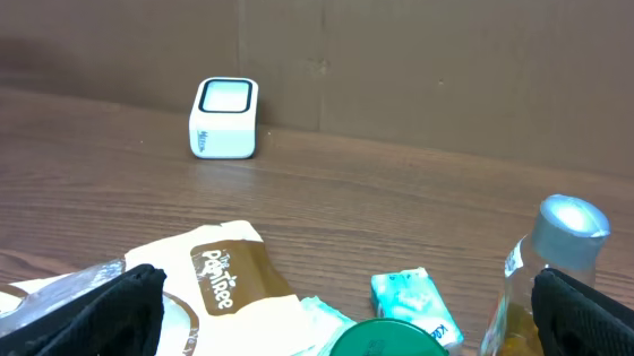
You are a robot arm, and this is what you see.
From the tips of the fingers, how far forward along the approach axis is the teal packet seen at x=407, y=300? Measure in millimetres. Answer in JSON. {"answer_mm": 144}
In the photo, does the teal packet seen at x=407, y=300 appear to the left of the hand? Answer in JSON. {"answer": false}
